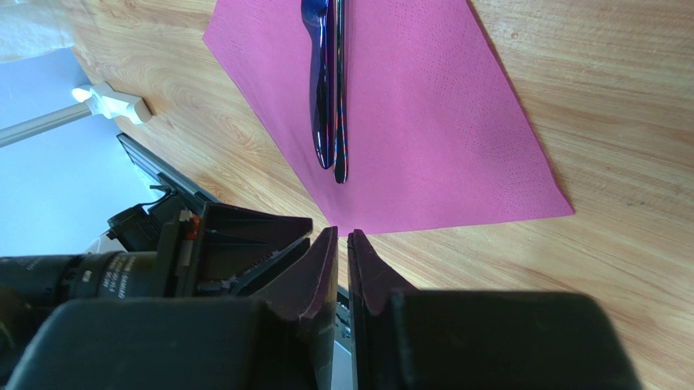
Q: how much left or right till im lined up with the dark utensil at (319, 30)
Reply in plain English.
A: The side-to-side move that centers the gripper on the dark utensil at (319, 30) is 12 mm left.
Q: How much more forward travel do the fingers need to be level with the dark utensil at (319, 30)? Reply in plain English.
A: The dark utensil at (319, 30) lies ahead of the gripper tips, along the gripper axis, by 102 mm.
